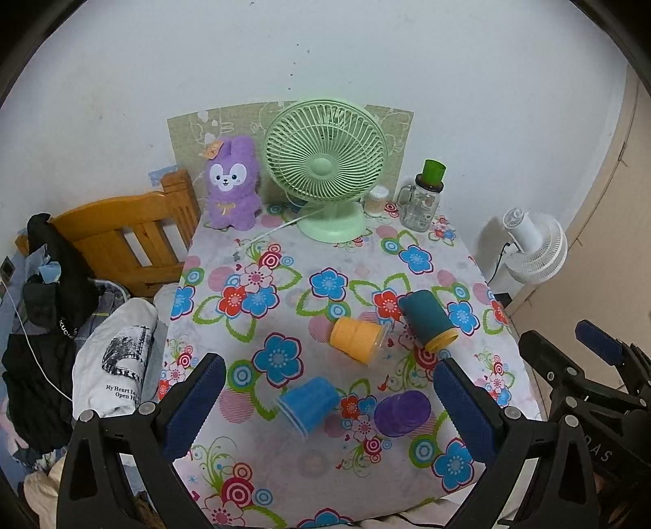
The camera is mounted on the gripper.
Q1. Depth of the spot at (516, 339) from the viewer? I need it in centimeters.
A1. 123.0 cm from the camera.

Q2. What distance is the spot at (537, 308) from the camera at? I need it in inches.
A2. The spot at (537, 308) sits about 43.0 in away.

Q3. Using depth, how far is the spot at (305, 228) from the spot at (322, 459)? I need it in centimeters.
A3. Approximately 48.4 cm.

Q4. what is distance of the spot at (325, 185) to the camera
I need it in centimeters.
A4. Close to 41.4 cm.

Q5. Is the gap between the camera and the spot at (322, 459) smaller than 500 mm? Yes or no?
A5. yes

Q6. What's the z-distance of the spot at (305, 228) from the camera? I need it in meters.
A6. It's 0.586 m away.

